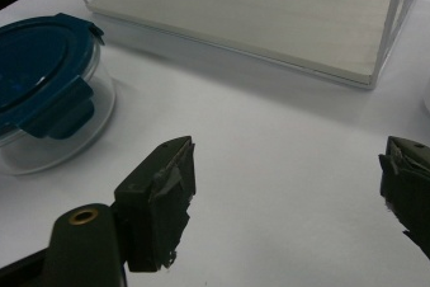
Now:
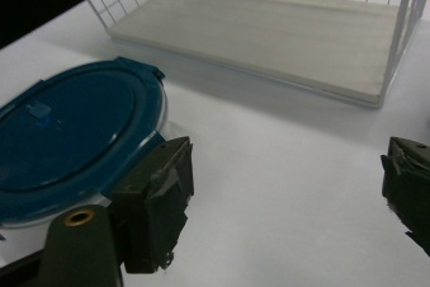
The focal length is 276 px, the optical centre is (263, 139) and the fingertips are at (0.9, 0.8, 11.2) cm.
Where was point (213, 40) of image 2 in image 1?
[200, 16]
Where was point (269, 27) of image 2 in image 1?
[259, 4]
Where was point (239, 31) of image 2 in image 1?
[227, 7]
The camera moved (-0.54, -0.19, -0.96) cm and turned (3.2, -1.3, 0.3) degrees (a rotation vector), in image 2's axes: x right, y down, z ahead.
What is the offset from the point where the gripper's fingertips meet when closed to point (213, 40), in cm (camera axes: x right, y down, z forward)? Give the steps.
Match in image 1: (200, 16)
Lens distortion: small
Corrected for the turn = (200, 16) rotated by (-3.2, 1.3, -0.3) degrees = (207, 35)
Disparity in x = 207 - 213 = -6 px, too small to triangulate
Estimated depth ≈ 33.3 cm
Right of the camera = (x - centre x) × depth / focal length = (213 - 263) × 33.3 / 276 = -6.0 cm
Down from the camera = (y - centre y) × depth / focal length = (40 - 139) × 33.3 / 276 = -11.9 cm
From the fingertips = (right, down, depth) - fingertips = (-6.0, -11.9, 33.3) - (0.9, 0.8, 11.2) = (-6.9, -12.7, 22.1) cm
Would the fingertips close on that exact spot? no
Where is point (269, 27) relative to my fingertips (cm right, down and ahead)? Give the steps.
Match in image 1: (259, 4)
Lens distortion: small
Corrected for the turn = (259, 4) rotated by (-3.2, 1.3, -0.3) degrees = (265, 23)
Disparity in x = 265 - 269 = -4 px, too small to triangulate
Estimated depth ≈ 33.0 cm
Right of the camera = (x - centre x) × depth / focal length = (269 - 263) × 33.0 / 276 = 0.7 cm
Down from the camera = (y - centre y) × depth / focal length = (27 - 139) × 33.0 / 276 = -13.4 cm
From the fingertips = (right, down, depth) - fingertips = (0.7, -13.4, 33.0) - (0.9, 0.8, 11.2) = (-0.2, -14.2, 21.8) cm
Would the fingertips close on that exact spot? no
